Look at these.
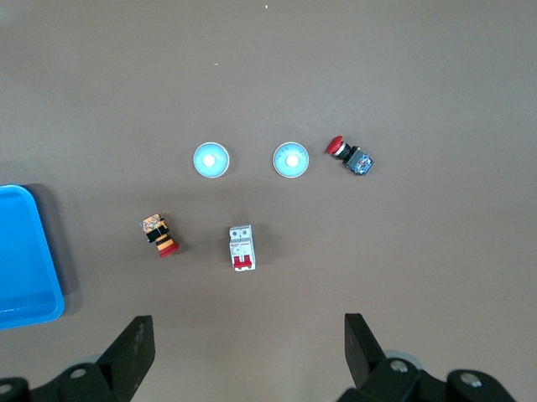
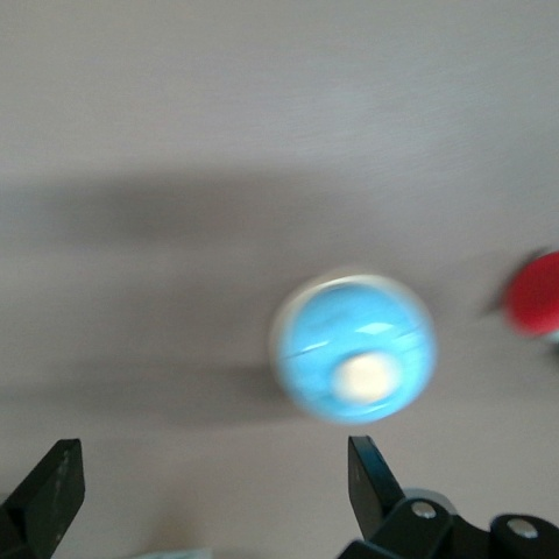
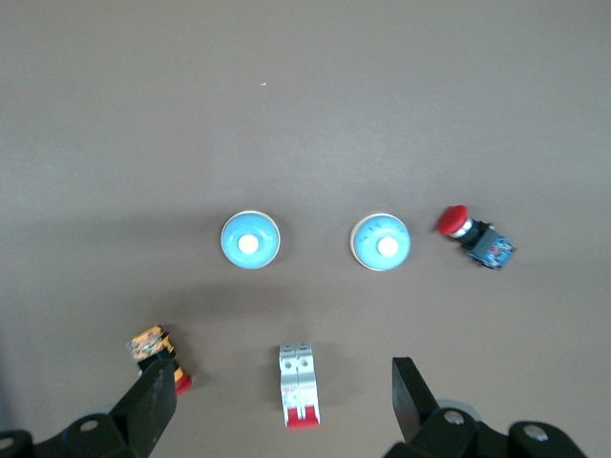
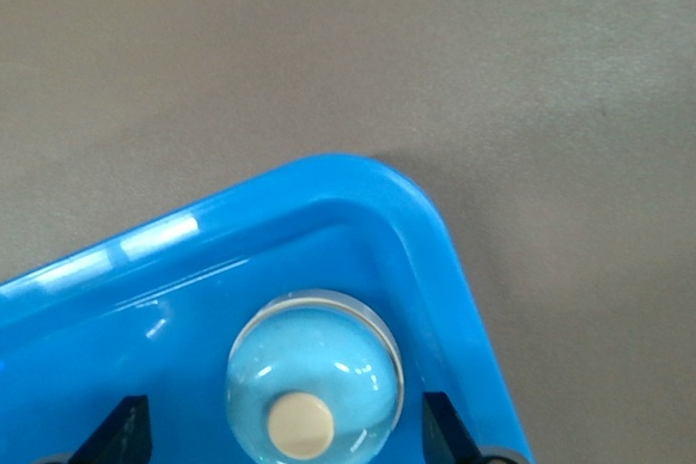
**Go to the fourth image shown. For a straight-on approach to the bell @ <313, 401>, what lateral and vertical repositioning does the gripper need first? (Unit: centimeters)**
1.0 to the right / 1.3 up

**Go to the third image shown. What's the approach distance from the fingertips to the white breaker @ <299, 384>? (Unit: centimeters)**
19.1

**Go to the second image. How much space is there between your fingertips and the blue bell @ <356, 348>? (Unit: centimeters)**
6.3

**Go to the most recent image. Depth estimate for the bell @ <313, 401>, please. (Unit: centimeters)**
13.8

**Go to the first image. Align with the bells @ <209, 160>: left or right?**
left

